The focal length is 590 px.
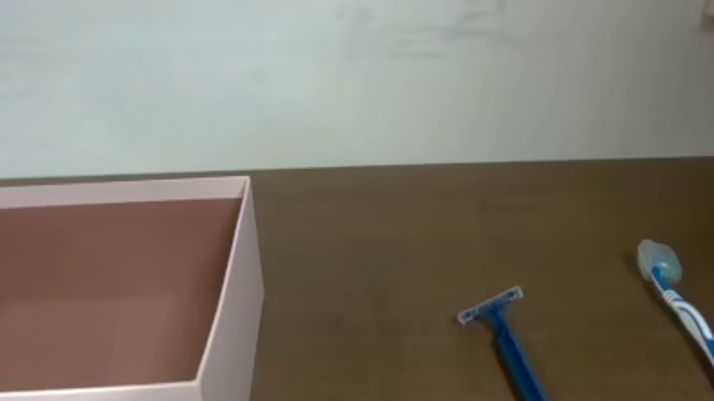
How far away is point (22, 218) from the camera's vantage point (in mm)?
378

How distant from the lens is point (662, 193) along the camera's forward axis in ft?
1.84

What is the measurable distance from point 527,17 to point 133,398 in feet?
1.63

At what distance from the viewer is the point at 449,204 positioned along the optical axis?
1.793ft

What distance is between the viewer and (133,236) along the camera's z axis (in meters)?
0.40

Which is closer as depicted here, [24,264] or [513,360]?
[513,360]

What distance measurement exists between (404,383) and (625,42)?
424 millimetres

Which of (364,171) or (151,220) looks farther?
(364,171)

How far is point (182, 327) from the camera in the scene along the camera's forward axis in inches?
15.30

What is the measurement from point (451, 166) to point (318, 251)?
21.5 cm

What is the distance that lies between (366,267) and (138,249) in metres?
0.17

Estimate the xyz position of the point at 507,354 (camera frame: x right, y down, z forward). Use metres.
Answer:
(0.089, 0.092, 0.348)

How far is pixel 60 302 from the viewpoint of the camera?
0.42 meters

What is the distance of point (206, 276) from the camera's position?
1.370 ft

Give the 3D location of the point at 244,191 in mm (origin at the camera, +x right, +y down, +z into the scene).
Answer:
(-70, -5, 364)

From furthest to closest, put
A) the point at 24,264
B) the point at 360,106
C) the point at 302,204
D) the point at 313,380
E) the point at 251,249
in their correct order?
1. the point at 360,106
2. the point at 302,204
3. the point at 24,264
4. the point at 251,249
5. the point at 313,380

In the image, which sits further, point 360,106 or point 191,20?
point 360,106

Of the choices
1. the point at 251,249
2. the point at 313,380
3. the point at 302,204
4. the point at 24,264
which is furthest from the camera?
the point at 302,204

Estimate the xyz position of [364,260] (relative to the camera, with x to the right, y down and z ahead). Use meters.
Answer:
(0.005, 0.048, 0.463)

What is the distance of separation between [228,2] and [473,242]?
0.32 m

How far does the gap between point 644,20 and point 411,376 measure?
0.43 meters

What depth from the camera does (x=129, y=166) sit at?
2.078 ft

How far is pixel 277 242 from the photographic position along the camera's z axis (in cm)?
48.9
